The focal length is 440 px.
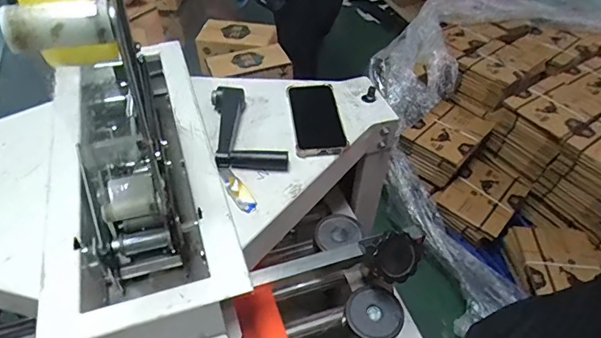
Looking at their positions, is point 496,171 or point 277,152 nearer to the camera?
point 277,152

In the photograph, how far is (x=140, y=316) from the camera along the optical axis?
439 mm

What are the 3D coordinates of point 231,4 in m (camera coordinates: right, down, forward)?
(-0.272, -0.646, 1.720)

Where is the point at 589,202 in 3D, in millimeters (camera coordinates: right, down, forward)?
(880, 101, 1337)

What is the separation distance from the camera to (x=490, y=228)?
138.6cm

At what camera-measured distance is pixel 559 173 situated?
139.7 cm

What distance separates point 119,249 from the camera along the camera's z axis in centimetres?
54.1

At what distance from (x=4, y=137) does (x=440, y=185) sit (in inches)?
49.88

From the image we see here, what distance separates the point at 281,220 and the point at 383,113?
0.825 ft

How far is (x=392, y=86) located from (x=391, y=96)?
0.036 meters

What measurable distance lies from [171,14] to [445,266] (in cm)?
122.0

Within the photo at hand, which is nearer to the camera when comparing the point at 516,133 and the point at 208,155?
the point at 208,155

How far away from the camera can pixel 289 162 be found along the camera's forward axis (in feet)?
2.092

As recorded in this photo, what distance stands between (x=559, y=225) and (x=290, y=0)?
1141mm

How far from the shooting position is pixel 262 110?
0.719 metres

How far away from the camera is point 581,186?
135.4cm

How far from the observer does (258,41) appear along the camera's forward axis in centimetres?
112.7

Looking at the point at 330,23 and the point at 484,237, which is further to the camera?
the point at 330,23

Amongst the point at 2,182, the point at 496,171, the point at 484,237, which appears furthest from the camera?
the point at 496,171

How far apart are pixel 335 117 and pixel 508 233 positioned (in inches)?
37.33

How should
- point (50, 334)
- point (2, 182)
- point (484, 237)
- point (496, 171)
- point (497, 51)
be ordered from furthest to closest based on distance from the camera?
point (497, 51) > point (496, 171) > point (484, 237) > point (2, 182) > point (50, 334)

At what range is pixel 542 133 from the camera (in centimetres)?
140.1

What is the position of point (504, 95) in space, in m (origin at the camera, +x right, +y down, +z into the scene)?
(0.702, -0.255, 1.510)
